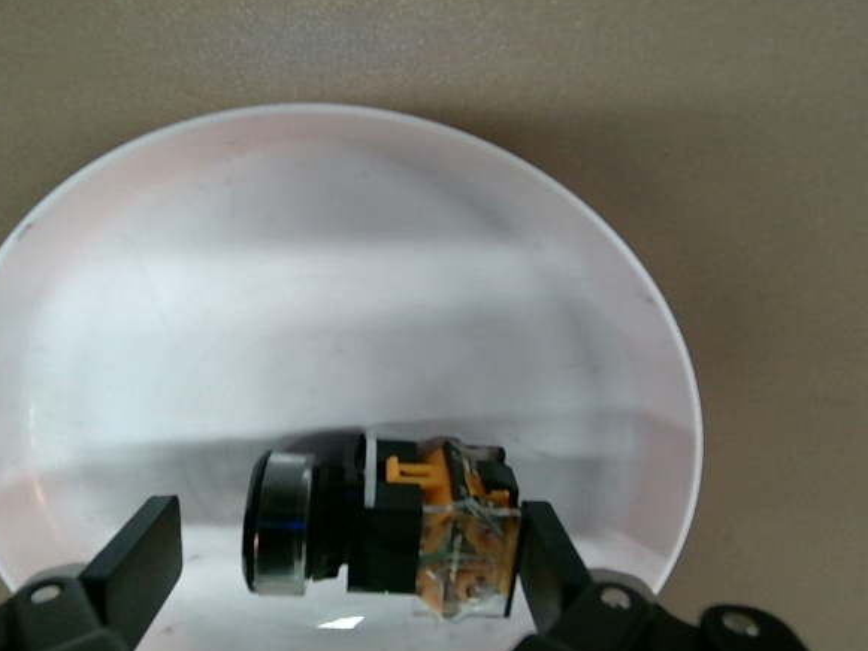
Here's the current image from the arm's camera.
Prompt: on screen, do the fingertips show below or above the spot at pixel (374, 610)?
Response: Above.

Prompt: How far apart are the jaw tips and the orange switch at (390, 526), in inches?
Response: Roughly 1.2in.

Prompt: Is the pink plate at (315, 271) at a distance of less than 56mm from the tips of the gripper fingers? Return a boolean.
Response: false

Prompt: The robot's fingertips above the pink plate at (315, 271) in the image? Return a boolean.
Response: False.

